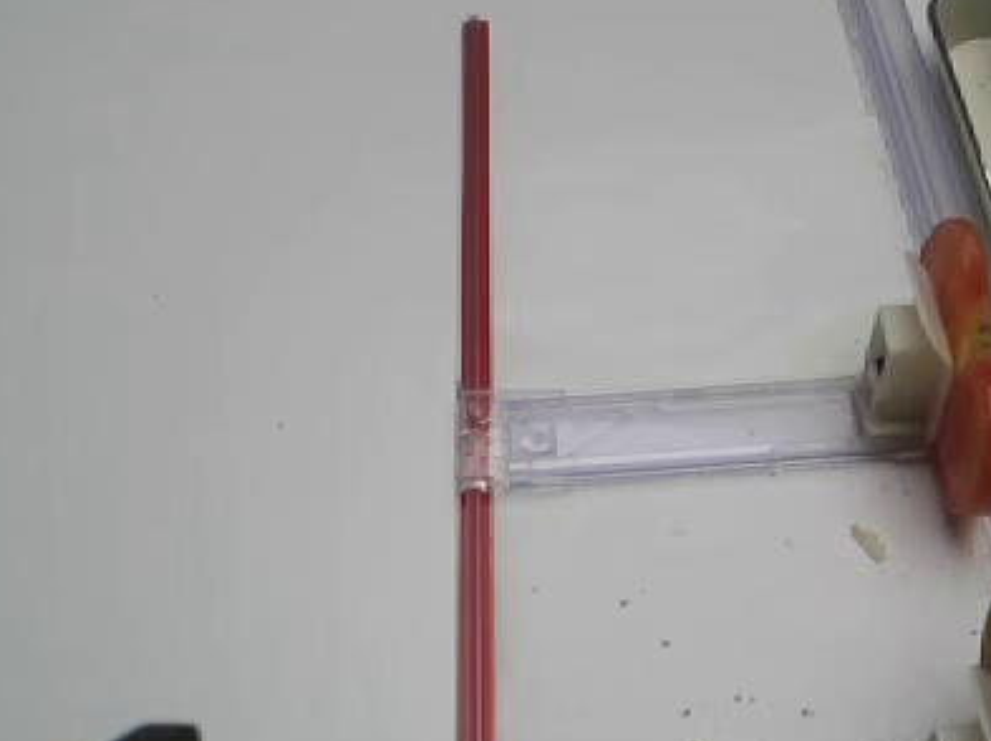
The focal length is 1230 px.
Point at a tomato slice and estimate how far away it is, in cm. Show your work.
Position in the image: (974, 439)
Edges: (961, 516), (989, 355)
Size in the image = √((989 − 961)² + (516 − 355)²) = 163 px
Real size ≈ 4.7 cm
Distance = focal length × real size / size in the image = 1230 × 4.7 / 163 = 35.5 cm
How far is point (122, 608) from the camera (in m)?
0.38
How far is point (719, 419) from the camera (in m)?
0.41
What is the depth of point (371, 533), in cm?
39.1
